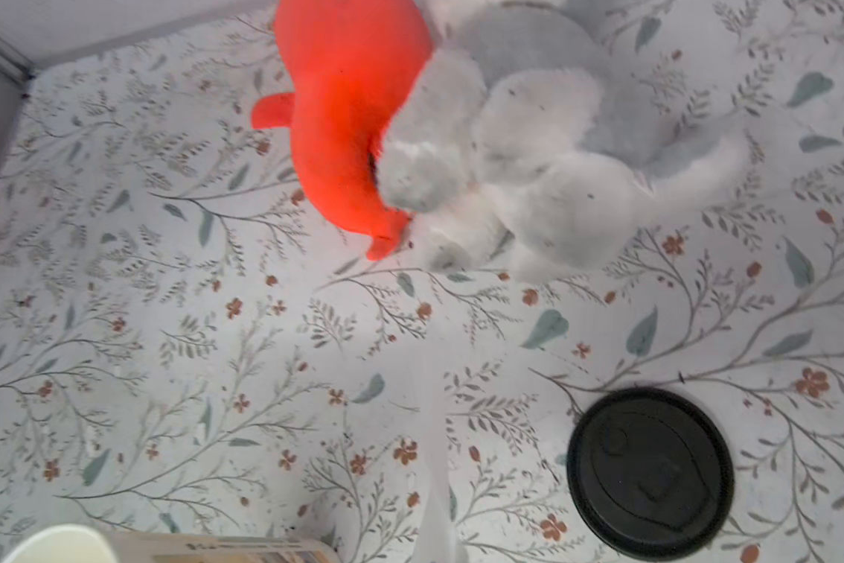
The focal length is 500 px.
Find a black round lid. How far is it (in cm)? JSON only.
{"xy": [647, 460], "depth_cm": 29.3}
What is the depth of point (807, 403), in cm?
28.4
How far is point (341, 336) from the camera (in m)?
0.39
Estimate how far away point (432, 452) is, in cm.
34.1
